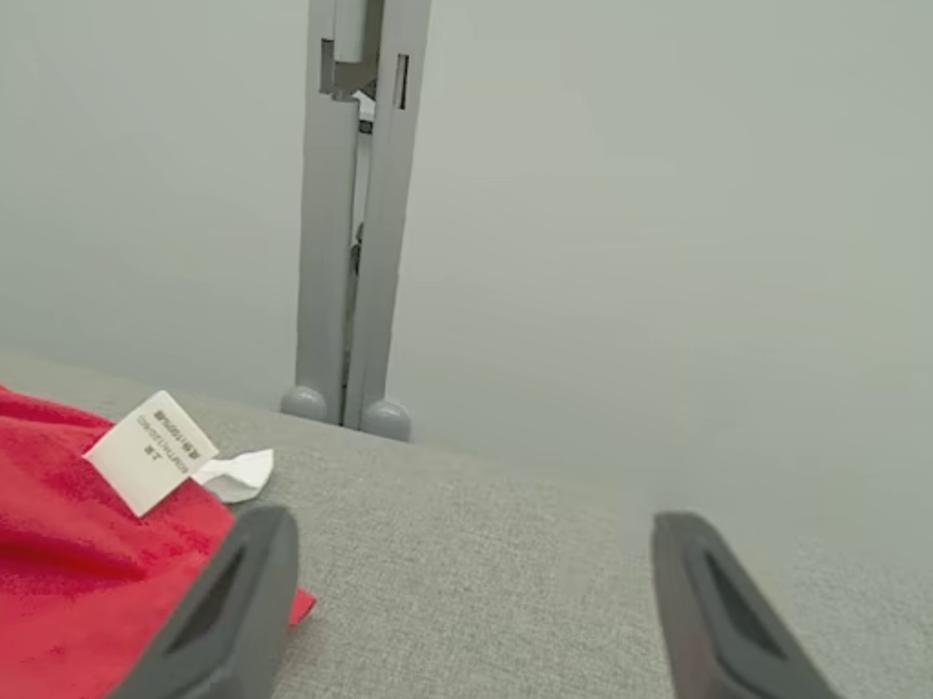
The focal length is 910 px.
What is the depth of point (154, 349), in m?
0.75
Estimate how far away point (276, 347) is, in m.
0.73
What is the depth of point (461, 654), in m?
0.29
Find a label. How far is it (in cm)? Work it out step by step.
Position in the image: (156, 442)
Opposite edges: (120, 417), (179, 485)
Apparent size = sqrt((179 - 120)**2 + (485 - 417)**2) = 90 px
Physical size ~ 2.6 cm
Distance = focal length * physical size / apparent size = 910 * 2.6 / 90 = 26.3 cm
